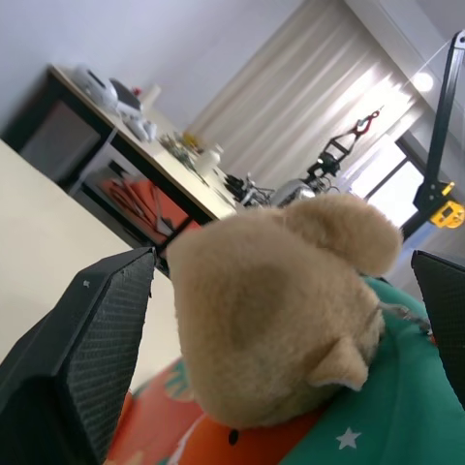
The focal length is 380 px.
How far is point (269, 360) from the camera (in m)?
0.121
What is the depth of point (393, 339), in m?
0.147
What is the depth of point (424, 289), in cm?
10.2
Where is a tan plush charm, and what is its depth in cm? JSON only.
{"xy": [280, 319], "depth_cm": 12.1}
